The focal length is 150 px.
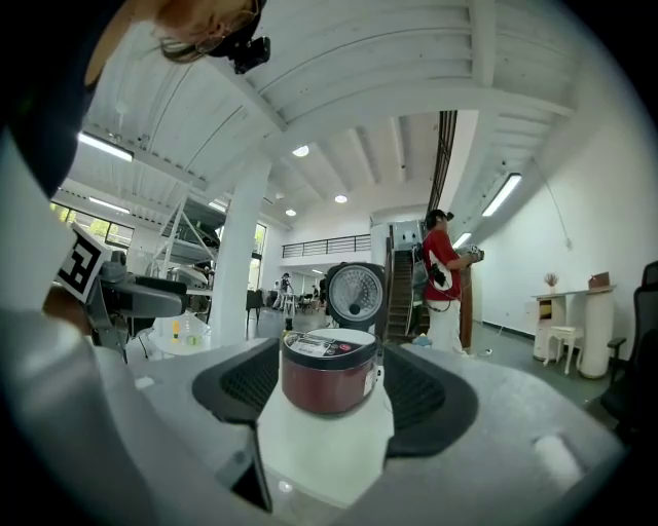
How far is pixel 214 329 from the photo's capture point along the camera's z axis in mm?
1130

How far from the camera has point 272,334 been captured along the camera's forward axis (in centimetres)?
291.3

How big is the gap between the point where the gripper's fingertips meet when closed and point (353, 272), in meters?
0.554

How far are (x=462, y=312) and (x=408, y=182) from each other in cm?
633.6

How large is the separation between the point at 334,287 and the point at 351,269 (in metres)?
0.109

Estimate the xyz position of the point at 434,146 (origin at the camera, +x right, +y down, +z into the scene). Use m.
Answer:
(3.639, -4.109, 4.016)

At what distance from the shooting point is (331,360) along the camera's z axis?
28.7 centimetres

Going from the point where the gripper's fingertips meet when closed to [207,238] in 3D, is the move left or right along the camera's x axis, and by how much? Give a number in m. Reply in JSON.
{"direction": "left", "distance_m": 1.190}

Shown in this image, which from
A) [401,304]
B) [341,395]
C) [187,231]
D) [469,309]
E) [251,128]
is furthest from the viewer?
[401,304]

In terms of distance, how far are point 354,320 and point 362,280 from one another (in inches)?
6.59

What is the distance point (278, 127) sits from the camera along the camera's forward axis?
128.0 centimetres

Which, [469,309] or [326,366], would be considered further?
[469,309]

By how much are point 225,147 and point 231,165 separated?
0.294 meters

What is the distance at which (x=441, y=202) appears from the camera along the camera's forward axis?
2.755 metres

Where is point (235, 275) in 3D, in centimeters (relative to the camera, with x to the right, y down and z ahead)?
(-85.8, 11.2, 127.6)

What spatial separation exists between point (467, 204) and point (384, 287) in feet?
9.814

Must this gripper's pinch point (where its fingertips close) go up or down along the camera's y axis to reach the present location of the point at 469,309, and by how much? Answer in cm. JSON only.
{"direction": "down", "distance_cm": 67.6}

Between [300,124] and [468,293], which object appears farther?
[468,293]

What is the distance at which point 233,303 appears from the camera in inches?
48.55

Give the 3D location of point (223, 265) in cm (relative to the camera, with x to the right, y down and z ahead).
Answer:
(-95.2, 1.8, 121.9)

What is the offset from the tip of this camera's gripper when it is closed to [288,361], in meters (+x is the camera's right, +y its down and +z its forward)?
(-0.090, 0.174, 0.211)

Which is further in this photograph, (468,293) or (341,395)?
(468,293)

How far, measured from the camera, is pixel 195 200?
113.9 cm

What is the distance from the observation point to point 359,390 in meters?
0.301

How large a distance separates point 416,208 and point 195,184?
7.544 meters

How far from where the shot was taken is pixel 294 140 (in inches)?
54.89

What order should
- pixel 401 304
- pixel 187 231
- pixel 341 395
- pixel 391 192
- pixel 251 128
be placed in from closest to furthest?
pixel 341 395 < pixel 187 231 < pixel 251 128 < pixel 401 304 < pixel 391 192
